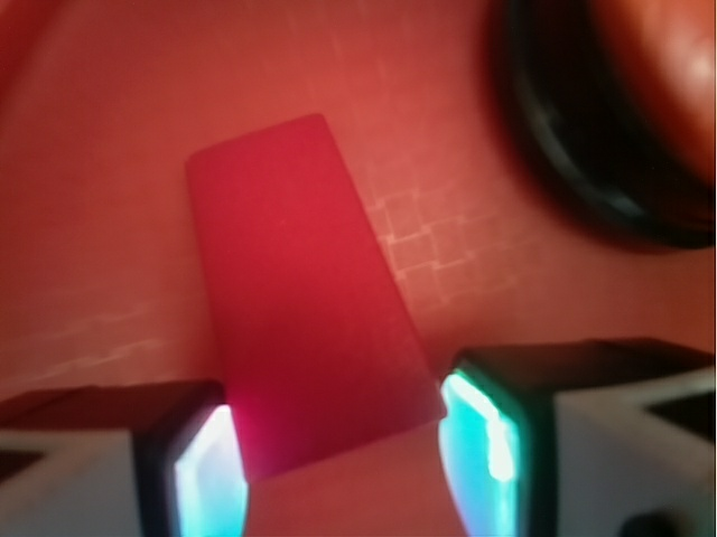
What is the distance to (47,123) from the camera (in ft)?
0.302

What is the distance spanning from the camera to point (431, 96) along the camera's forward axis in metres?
0.097

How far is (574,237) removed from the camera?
0.320 ft

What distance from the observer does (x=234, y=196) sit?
0.268 ft

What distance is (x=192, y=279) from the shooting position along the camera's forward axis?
0.093 m

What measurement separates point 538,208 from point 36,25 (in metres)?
0.144

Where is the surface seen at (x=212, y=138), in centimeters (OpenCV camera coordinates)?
(-3.3, -3.5, 9.4)

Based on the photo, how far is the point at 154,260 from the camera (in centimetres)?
9.3

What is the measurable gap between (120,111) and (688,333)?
0.562 ft

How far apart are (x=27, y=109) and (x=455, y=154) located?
0.383 feet

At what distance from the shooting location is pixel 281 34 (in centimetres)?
9.6

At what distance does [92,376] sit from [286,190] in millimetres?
69

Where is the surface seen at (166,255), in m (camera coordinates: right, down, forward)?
(-0.044, -0.005, 0.093)

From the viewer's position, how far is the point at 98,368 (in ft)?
0.299

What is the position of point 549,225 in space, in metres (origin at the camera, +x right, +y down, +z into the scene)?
(0.056, -0.013, 0.097)

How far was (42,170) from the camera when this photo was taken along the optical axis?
92mm

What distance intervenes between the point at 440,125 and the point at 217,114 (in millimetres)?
59

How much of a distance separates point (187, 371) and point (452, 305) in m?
0.070
